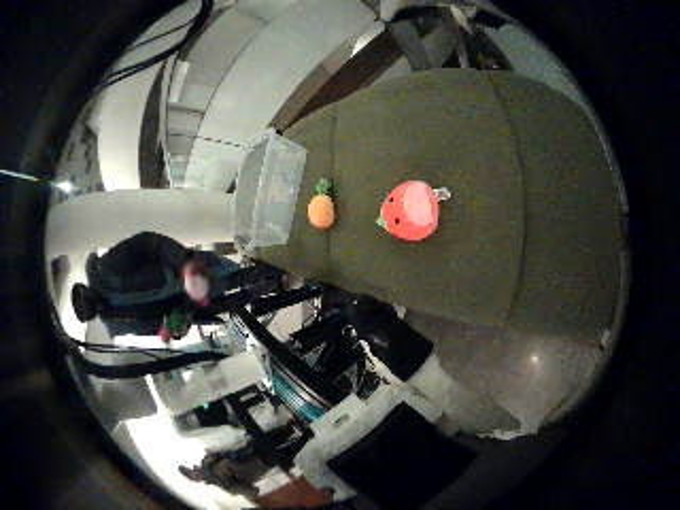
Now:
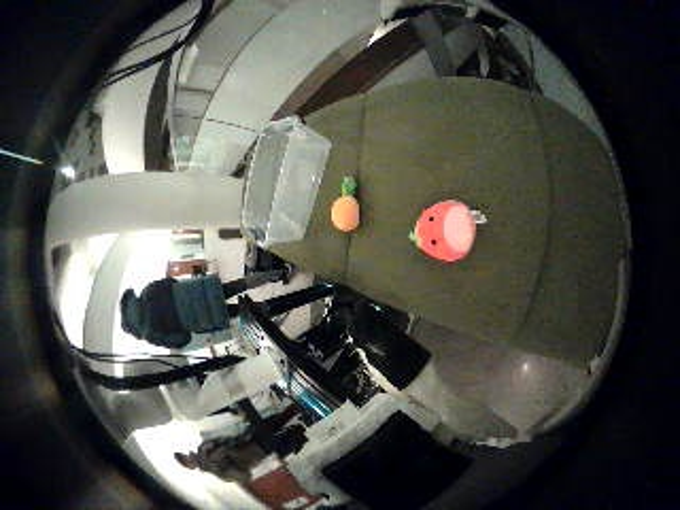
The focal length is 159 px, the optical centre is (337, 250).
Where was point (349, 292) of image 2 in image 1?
[335, 291]
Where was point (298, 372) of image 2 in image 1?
[283, 370]
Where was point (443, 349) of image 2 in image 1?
[441, 346]
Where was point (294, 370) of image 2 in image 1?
[277, 367]
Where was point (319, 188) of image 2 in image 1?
[298, 192]
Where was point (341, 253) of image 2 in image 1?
[320, 251]
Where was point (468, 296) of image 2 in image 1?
[449, 278]
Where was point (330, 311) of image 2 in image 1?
[319, 312]
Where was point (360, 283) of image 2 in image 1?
[339, 278]
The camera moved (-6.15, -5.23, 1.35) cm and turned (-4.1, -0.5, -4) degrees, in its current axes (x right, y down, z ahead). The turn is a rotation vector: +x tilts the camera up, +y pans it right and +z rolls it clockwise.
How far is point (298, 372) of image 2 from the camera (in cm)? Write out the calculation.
Match in image 1: (283, 370)
Lens distortion: too large to triangulate
Depth by eye ≈ 33.8 cm
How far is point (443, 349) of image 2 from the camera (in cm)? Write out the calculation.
Match in image 1: (441, 346)
Lens distortion: too large to triangulate
Depth by eye ≈ 71.5 cm
